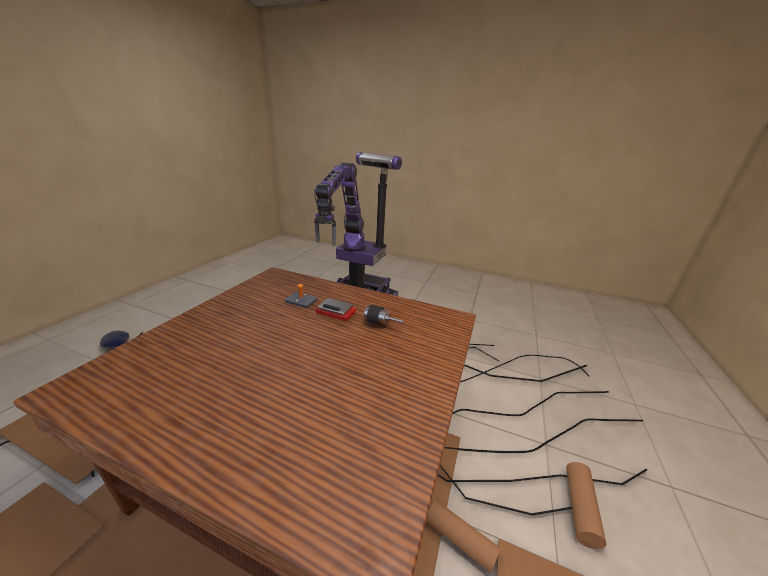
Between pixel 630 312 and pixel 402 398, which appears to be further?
pixel 630 312

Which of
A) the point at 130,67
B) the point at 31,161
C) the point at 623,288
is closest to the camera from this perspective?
the point at 31,161

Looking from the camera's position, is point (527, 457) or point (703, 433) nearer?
point (527, 457)

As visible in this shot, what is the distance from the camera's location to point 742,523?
1466 millimetres

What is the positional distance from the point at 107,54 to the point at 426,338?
11.301 feet

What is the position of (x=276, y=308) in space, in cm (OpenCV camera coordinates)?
(-54.7, 10.4, 155.8)

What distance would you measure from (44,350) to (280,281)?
2.021 metres

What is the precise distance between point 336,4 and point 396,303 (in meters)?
3.713

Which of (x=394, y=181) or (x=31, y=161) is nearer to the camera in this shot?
(x=31, y=161)

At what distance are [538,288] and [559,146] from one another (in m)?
1.559

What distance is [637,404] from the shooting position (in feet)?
6.916

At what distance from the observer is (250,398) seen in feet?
3.407

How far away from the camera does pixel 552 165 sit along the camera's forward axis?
10.717 ft

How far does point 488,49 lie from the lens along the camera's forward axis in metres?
3.071

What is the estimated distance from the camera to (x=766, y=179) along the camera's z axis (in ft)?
8.119

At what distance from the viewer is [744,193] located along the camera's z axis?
267.0 centimetres

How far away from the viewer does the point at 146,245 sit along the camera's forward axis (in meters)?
3.100

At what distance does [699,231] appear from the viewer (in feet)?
9.975

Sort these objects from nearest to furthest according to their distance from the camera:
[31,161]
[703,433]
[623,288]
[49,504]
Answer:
[49,504] < [703,433] < [31,161] < [623,288]

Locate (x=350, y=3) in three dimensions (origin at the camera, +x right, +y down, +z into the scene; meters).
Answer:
(-0.366, -3.109, 3.346)

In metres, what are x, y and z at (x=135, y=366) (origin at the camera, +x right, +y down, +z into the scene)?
(-0.928, 0.293, 1.144)

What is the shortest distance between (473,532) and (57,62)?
3.990m

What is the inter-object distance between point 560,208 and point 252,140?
391.1 cm
